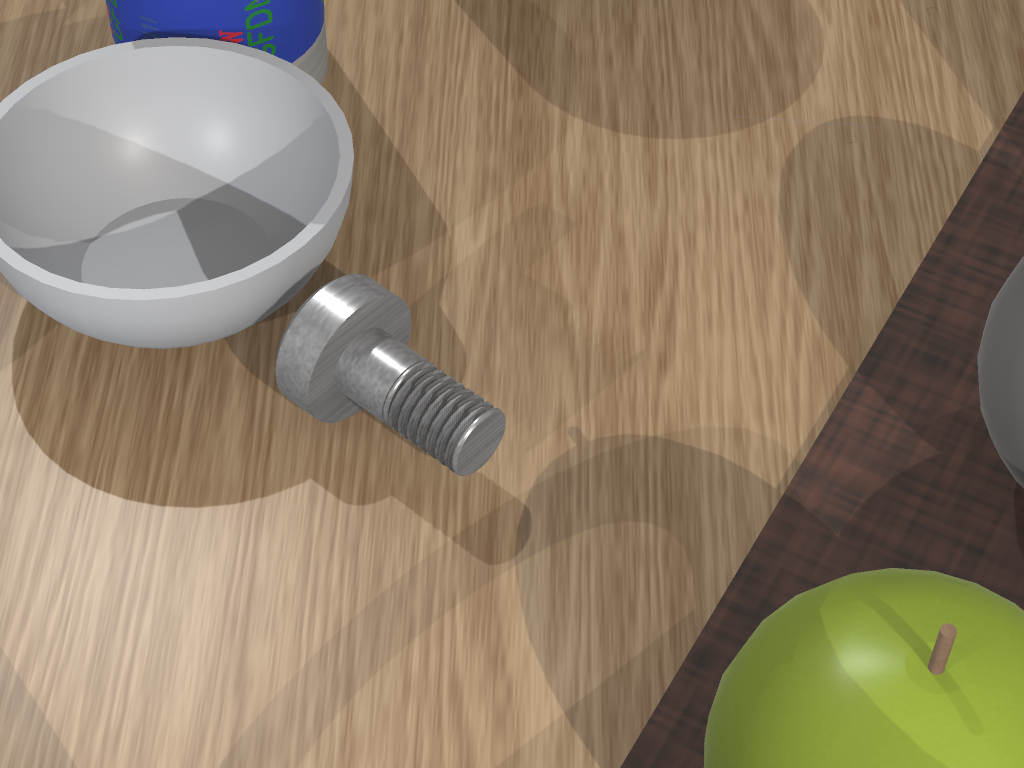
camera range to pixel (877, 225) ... 17.2 inches
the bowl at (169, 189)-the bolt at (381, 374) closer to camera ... The bolt
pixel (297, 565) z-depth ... 14.6 inches
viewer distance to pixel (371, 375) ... 14.8 inches
